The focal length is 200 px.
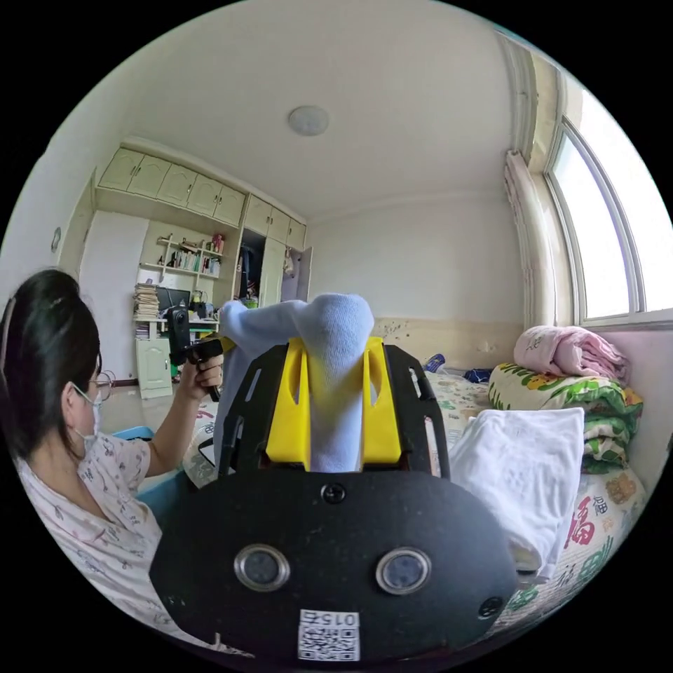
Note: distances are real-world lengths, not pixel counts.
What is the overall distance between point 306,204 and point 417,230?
86.30 inches

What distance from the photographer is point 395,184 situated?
2585mm

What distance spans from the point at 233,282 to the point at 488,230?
3987mm

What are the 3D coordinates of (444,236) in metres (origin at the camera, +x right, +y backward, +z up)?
(1.612, -2.457, 1.570)

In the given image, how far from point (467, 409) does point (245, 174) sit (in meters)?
4.13

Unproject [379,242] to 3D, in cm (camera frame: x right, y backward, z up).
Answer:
(72.1, -311.0, 169.5)

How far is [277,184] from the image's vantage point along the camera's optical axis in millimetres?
2700

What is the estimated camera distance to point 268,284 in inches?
135.13

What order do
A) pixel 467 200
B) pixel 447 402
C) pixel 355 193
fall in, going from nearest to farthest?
pixel 447 402 < pixel 467 200 < pixel 355 193

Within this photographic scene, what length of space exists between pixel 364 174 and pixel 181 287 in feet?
11.55

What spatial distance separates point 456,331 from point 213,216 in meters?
4.14

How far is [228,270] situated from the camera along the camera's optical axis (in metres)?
2.93

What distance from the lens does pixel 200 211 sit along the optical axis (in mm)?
2242

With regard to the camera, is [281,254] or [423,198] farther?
[281,254]

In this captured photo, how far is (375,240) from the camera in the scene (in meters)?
3.15

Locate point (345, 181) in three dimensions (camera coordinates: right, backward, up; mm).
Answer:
(135, -2670, 2671)

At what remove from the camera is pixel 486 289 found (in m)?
2.15

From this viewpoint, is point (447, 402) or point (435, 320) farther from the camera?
point (435, 320)

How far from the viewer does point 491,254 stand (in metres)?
2.05

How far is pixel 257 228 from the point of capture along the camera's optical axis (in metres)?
3.06

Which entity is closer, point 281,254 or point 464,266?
point 464,266

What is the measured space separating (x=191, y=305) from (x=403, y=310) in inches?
135.18

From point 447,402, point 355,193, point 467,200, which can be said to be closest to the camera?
point 447,402
